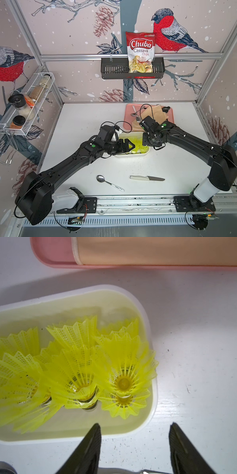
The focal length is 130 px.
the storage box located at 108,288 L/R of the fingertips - left
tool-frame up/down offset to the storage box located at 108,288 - up 0.084 m
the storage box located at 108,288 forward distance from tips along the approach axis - 0.092 m
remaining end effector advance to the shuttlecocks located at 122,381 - 0.058 m
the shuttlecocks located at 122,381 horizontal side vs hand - left
